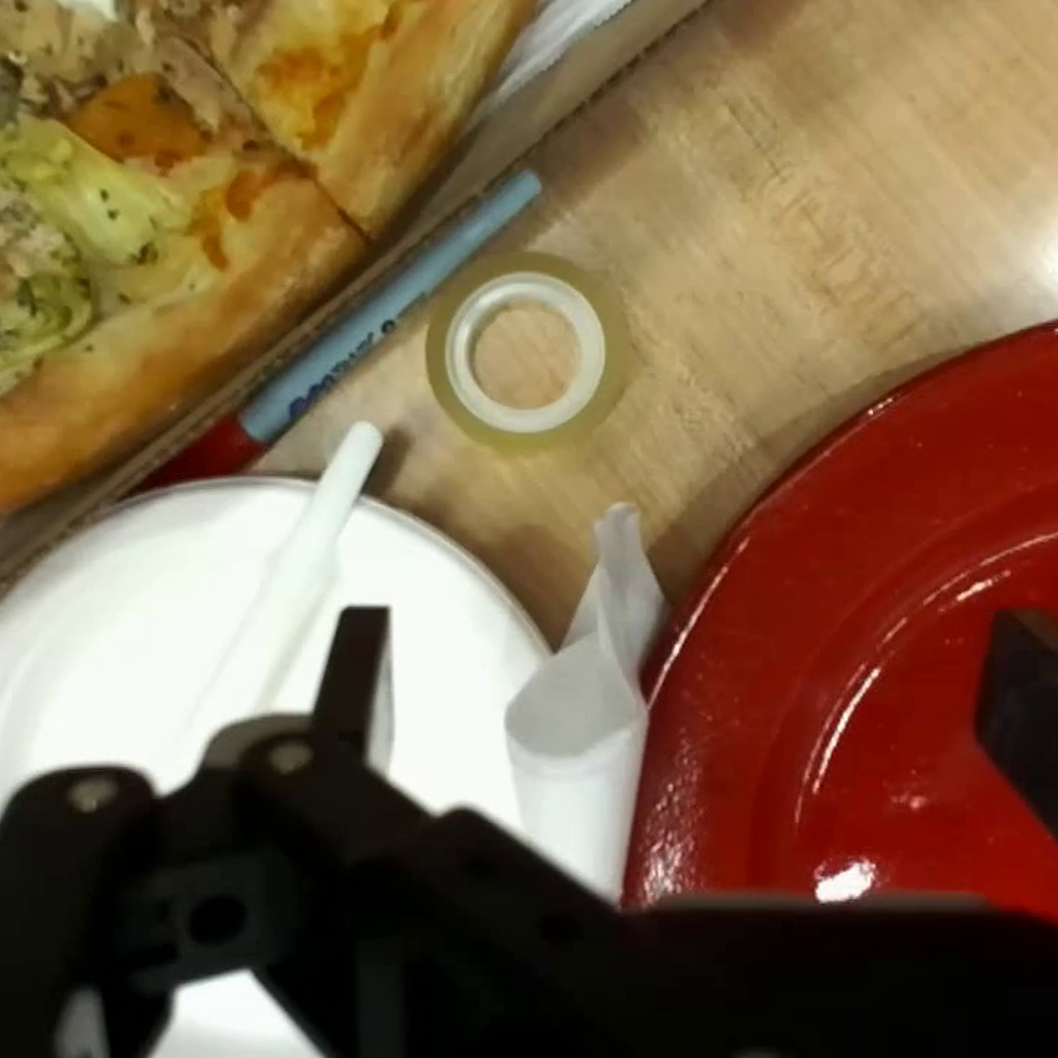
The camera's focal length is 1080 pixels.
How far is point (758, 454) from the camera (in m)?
0.26
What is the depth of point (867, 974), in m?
0.09
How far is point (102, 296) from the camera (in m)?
0.24
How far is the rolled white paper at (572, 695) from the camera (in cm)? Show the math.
Real span ≈ 2.5 cm
Opposite edges: (521, 688), (647, 706)
Apparent span = √((647 - 521)² + (706 - 688)²) = 127 px
Distance = focal length · real span / apparent span = 1080 · 2.5 / 127 = 21.3 cm
